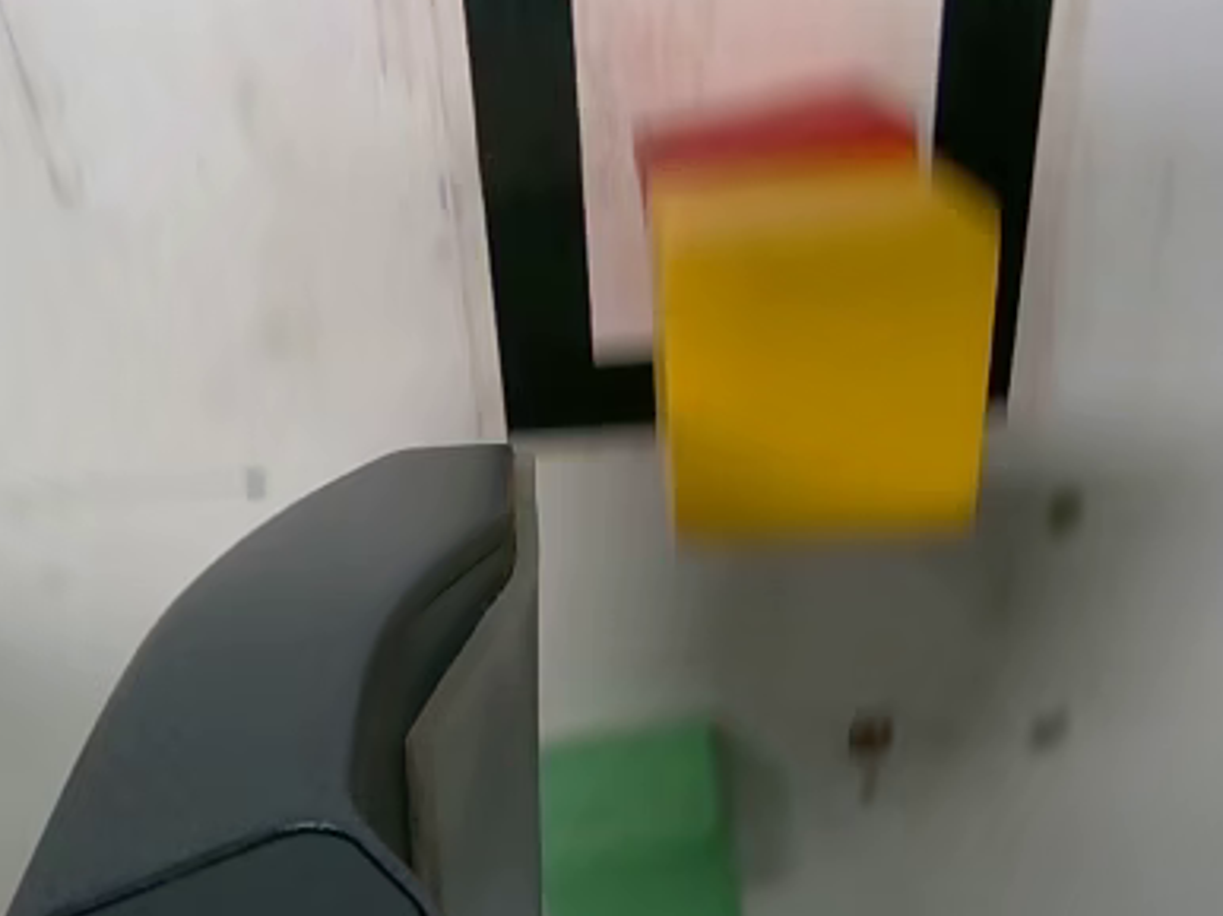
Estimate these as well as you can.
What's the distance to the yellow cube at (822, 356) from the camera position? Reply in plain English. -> 0.153 m from the camera.
